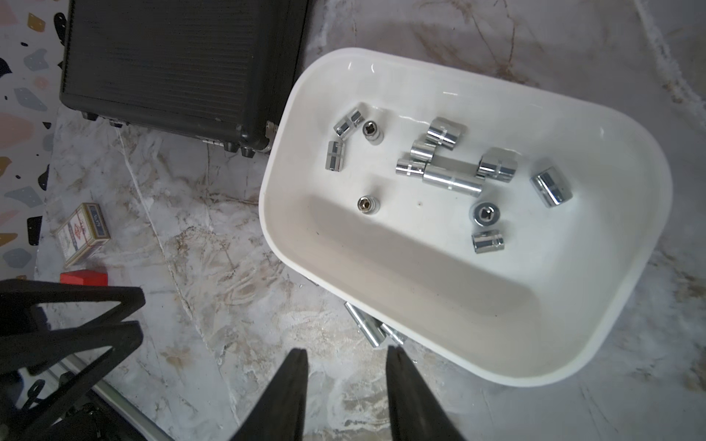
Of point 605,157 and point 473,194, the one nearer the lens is point 605,157.
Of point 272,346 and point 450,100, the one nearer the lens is point 450,100.
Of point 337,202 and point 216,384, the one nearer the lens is point 337,202.
